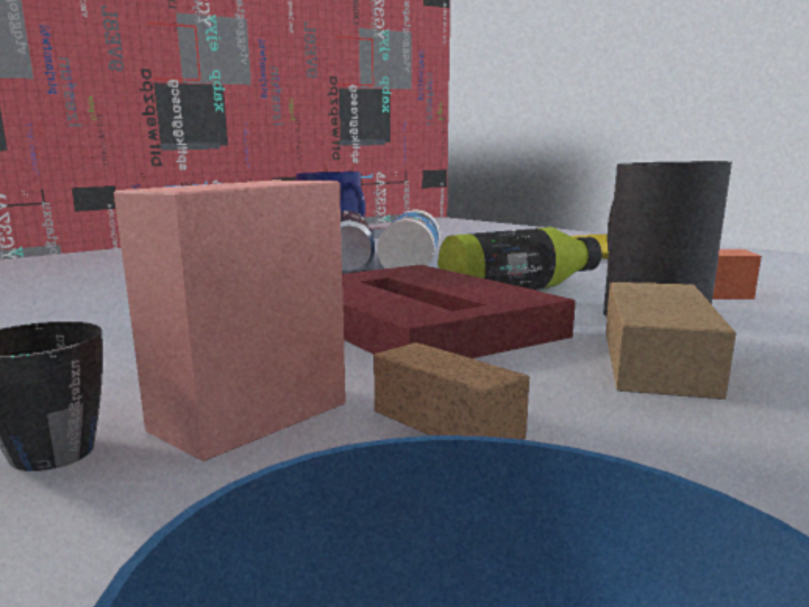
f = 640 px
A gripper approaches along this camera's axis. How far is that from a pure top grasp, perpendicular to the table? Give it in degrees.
77
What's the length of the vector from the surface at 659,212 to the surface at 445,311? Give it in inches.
6.1
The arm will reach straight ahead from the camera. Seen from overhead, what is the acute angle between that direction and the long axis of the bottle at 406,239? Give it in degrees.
6
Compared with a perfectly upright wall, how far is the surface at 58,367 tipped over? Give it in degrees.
6
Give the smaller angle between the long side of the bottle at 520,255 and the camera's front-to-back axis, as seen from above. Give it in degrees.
65
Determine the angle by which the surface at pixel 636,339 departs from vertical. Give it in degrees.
0
